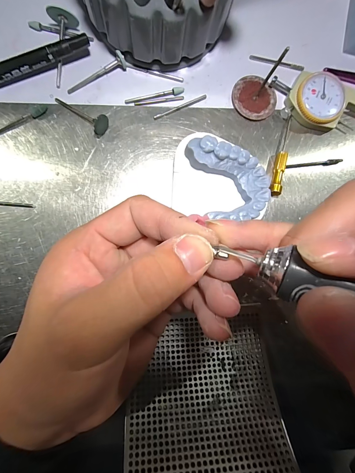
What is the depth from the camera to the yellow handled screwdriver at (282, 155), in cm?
18.0
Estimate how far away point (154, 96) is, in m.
0.176
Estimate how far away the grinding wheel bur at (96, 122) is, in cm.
17.0
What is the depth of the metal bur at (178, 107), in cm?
18.0
